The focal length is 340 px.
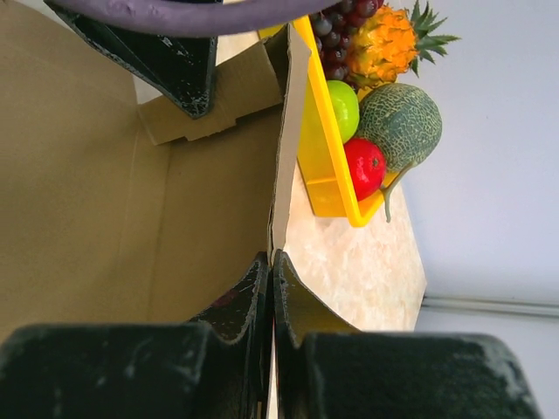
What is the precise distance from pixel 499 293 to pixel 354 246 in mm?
438

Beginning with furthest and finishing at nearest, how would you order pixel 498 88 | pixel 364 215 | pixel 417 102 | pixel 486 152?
pixel 486 152
pixel 498 88
pixel 417 102
pixel 364 215

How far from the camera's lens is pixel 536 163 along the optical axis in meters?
0.557

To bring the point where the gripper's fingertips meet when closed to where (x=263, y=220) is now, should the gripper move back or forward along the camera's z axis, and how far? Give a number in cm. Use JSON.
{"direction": "forward", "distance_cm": 2.5}

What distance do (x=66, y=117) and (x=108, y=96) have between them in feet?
0.102

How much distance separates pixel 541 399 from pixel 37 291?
720 mm

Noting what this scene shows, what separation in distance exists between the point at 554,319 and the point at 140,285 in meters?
0.779

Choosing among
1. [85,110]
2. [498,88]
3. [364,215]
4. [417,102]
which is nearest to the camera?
[85,110]

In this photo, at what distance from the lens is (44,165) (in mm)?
193

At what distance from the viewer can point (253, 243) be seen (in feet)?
0.582

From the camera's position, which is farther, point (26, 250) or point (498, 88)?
point (498, 88)

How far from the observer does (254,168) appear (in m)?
0.187

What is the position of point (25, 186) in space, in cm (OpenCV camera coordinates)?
(-13.9, -1.4, 18.5)

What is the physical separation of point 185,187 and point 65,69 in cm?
9.8

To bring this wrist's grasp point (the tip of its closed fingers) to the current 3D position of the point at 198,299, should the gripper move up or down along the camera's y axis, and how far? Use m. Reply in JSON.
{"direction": "down", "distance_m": 0.032}

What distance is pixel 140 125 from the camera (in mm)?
238

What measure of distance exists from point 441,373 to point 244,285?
76 mm

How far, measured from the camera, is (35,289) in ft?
0.616

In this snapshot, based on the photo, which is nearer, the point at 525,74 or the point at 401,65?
the point at 401,65

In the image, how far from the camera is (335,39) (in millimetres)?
367

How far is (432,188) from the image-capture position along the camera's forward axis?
26.48 inches

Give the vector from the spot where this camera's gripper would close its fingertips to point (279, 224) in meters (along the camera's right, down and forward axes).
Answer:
(0.004, -0.015, 0.000)

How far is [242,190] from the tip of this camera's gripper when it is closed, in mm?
56

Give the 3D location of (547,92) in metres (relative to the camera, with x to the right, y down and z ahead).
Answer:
(0.397, -0.177, 0.502)

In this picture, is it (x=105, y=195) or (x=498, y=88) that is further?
(x=498, y=88)

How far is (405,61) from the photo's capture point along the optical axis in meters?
0.428

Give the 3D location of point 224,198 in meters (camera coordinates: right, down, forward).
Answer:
(-0.033, -0.008, 0.202)
